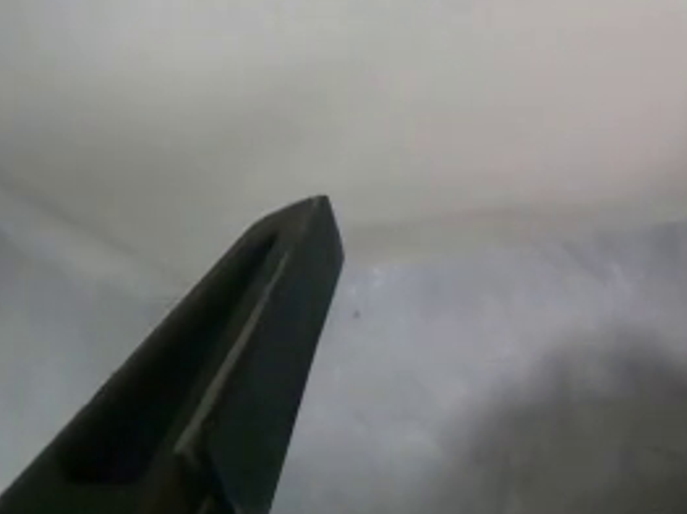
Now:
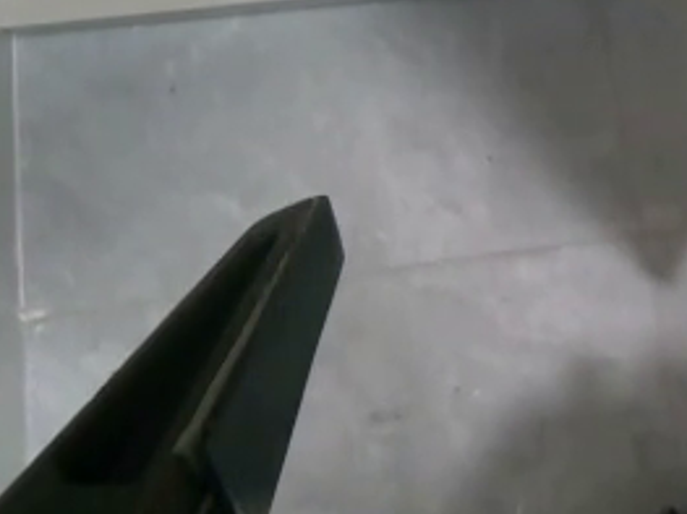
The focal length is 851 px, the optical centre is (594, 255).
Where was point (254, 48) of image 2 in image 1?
[430, 276]
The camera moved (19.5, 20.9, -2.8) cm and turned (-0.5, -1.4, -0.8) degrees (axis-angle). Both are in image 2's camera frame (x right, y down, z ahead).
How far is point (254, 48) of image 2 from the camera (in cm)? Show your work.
In image 1: (430, 276)
Lens distortion: small
With the camera's turn undone = (430, 276) rotated by (0.5, 1.4, 0.8) degrees = (451, 266)
Disparity in y = 266 - 48 = 218 px
Pixels from centre = 266 - 255 = 11 px
Depth = (focal length * move down - pixels from centre * move ahead) / disparity = (851 * 20.9 - 11 * (-2.8)) / 218 = (17785.9 - (-30.8)) / 218 = 17816.7 / 218 = 81.7 cm
